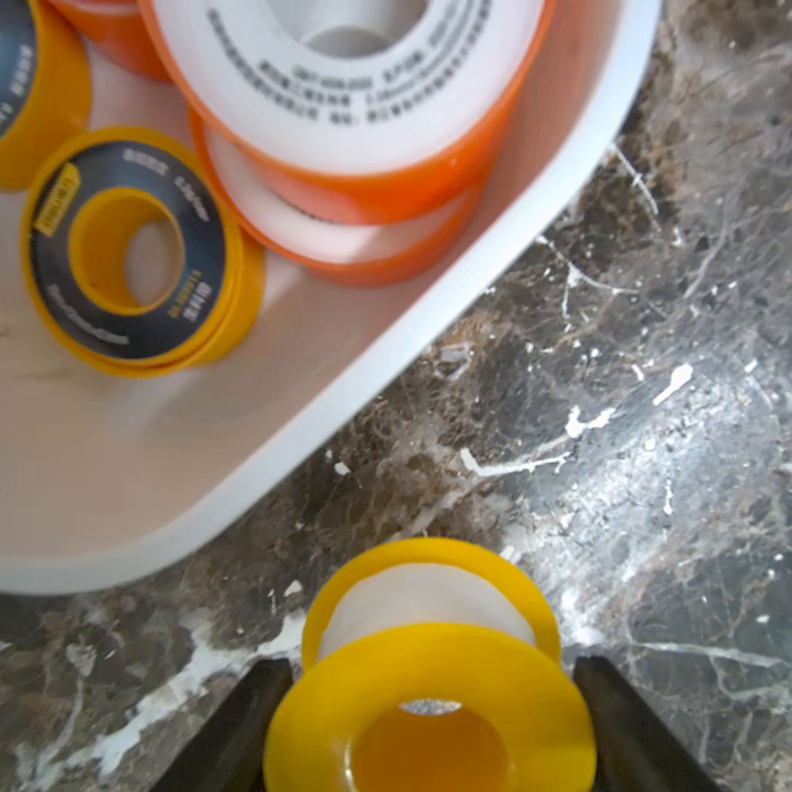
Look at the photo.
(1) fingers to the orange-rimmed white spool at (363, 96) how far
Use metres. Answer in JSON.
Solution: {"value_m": 0.104}
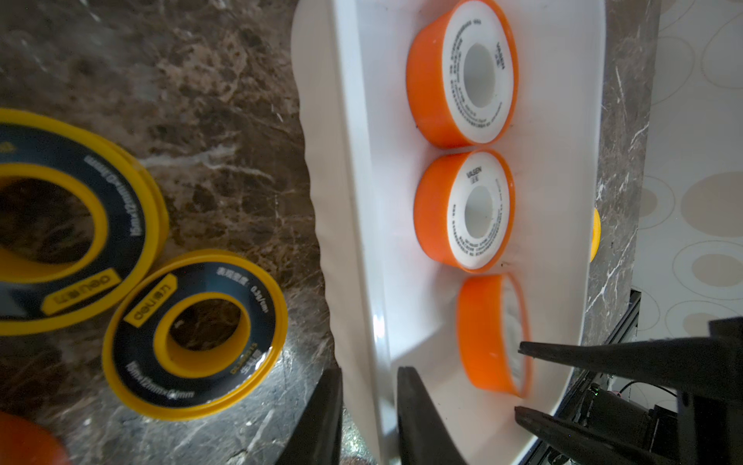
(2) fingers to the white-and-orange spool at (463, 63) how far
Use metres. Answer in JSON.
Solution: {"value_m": 0.149}
